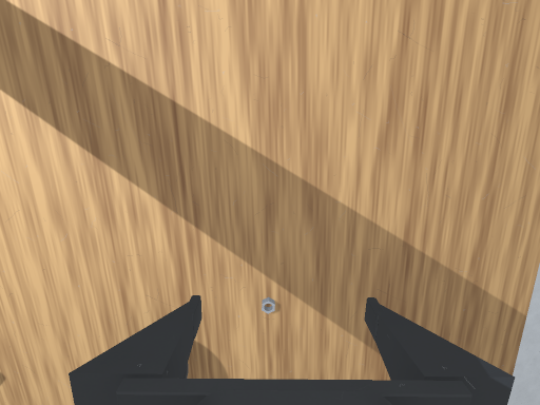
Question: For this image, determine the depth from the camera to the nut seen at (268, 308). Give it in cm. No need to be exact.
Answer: 30 cm.

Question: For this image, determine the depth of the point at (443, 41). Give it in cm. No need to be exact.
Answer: 24 cm.

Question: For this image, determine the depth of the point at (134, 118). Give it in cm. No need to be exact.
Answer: 25 cm.

